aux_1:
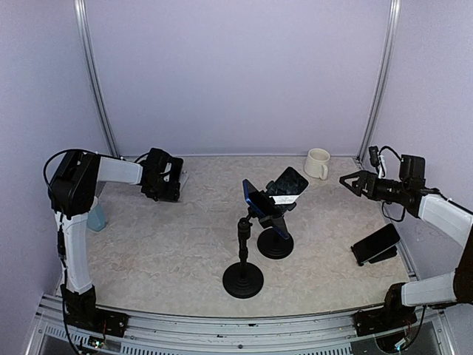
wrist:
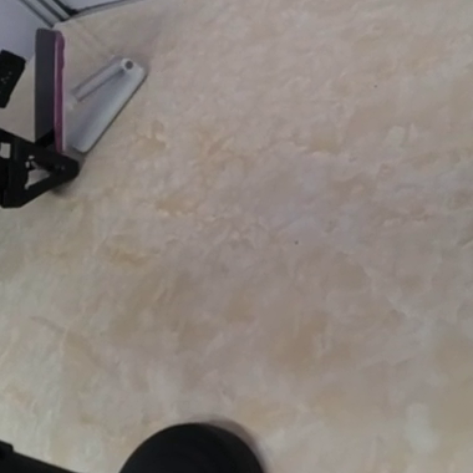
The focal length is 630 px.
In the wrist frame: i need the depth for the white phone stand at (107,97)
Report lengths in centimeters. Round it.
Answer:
approximately 66 centimetres
